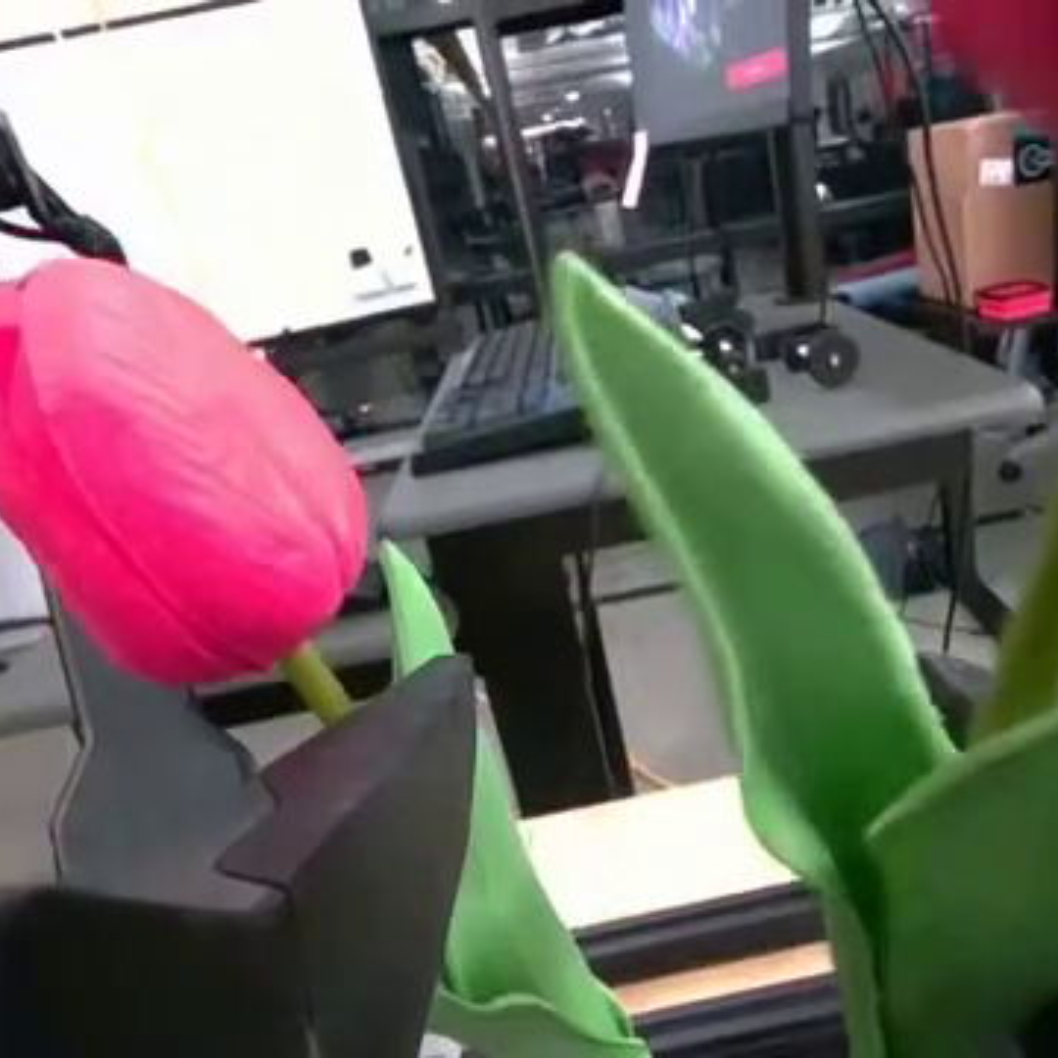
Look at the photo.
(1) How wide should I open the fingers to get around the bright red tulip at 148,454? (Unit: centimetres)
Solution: 2.8 cm
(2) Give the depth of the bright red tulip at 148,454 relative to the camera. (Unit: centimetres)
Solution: 8.5 cm
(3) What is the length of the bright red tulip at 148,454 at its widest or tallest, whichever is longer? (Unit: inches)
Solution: 1.7 in
